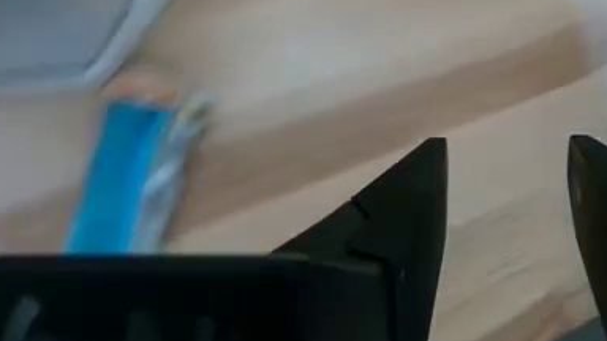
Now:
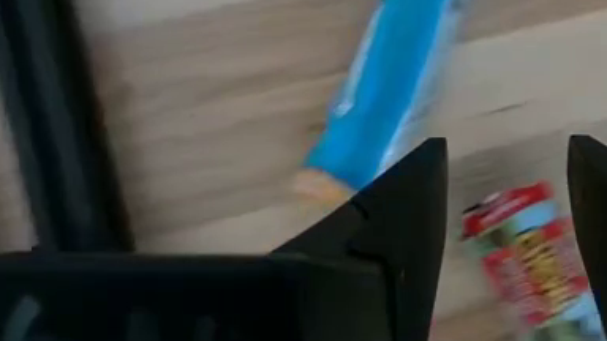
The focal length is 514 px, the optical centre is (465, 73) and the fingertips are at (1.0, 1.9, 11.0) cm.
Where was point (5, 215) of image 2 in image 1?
out of view
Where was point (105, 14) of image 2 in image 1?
out of view
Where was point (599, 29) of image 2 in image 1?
[316, 200]
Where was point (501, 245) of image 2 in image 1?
out of view
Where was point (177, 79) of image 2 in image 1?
out of view
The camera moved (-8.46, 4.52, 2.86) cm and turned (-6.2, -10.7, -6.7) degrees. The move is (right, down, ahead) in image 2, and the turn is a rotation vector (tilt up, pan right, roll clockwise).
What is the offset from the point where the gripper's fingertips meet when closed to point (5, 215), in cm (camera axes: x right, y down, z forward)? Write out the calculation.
Same point in image 1: out of view, so can't triangulate
Depth ≈ 18.0 cm
Right of the camera ≈ -16.3 cm
Down from the camera ≈ 5.1 cm
From the fingertips = (right, down, depth) − fingertips = (-16.3, 5.1, 18.0) − (1.0, 1.9, 11.0) = (-17.3, 3.2, 7.0) cm
Between the fingers? no
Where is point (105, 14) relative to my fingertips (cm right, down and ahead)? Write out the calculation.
Same point in image 1: out of view, so can't triangulate
Depth ≈ 19.5 cm
Right of the camera ≈ -13.9 cm
Down from the camera ≈ -2.2 cm
From the fingertips = (right, down, depth) − fingertips = (-13.9, -2.2, 19.5) − (1.0, 1.9, 11.0) = (-14.9, -4.1, 8.5) cm
Between the fingers? no
